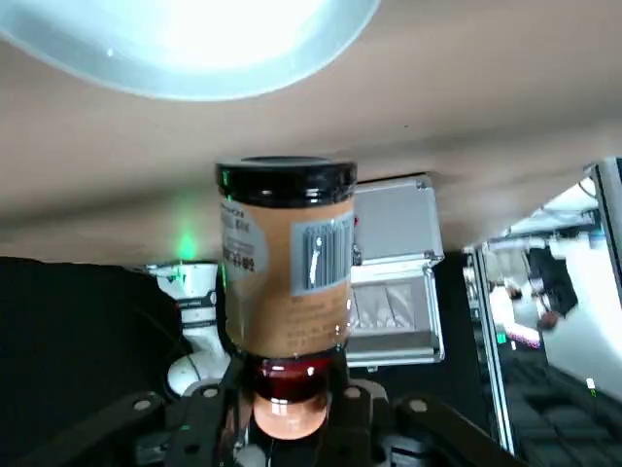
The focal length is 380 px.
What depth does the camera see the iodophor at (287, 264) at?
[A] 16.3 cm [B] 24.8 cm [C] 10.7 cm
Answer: [C] 10.7 cm
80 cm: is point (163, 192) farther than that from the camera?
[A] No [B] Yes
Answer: [A] No
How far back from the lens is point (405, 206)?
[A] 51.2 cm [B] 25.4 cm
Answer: [A] 51.2 cm
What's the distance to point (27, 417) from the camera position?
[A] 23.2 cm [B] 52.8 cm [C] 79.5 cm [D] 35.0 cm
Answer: [C] 79.5 cm
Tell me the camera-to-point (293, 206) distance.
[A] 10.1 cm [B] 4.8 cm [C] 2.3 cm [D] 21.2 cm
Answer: [A] 10.1 cm
